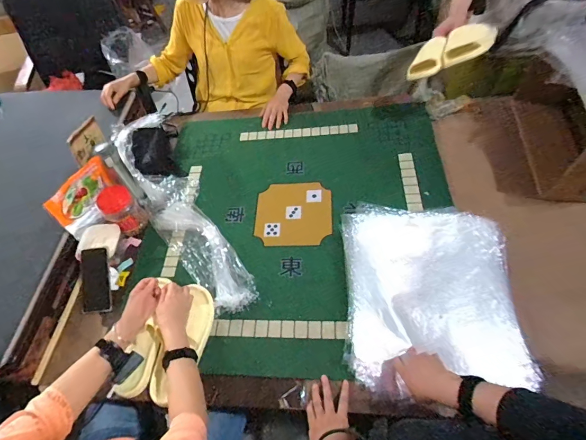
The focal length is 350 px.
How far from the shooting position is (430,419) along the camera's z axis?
1.719 feet

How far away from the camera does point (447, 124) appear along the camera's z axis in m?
1.033

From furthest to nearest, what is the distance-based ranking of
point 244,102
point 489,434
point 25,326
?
point 244,102 > point 25,326 > point 489,434

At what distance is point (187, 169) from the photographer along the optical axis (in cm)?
107.1

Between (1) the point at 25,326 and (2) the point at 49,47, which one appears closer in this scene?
(1) the point at 25,326

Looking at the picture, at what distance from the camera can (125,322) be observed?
2.454 ft

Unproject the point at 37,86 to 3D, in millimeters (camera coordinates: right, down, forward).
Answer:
(-1130, -590, 1484)

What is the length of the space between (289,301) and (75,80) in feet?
4.867

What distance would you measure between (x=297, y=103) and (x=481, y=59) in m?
0.602

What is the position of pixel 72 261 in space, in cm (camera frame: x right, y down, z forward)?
(-56.3, 10.6, 86.2)

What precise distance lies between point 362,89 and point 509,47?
0.480 meters

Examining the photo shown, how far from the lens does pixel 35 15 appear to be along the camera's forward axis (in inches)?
55.19

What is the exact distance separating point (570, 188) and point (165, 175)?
1.118 m

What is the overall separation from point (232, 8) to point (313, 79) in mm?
384

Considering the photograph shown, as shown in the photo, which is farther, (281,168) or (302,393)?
(281,168)

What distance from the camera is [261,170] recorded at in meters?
1.074

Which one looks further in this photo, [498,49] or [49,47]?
[49,47]

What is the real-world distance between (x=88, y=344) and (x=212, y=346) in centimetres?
30.8

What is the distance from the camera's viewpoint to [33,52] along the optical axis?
145.4 cm

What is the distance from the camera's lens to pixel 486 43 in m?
0.885

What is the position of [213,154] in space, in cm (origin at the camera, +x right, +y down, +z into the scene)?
(-26.1, -21.2, 111.4)

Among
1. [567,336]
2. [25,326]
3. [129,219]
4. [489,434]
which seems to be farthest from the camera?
[567,336]

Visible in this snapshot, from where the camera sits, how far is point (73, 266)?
0.862 m
